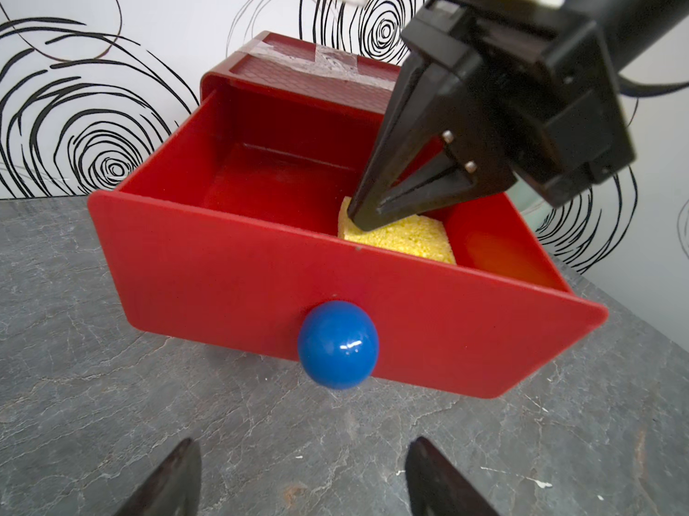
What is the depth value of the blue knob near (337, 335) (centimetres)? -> About 11.2 centimetres
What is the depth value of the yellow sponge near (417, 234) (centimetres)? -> About 19.7 centimetres
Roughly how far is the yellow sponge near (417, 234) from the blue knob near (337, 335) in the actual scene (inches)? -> About 4.4 inches
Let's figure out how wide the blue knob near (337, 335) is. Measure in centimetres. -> About 3.0 centimetres
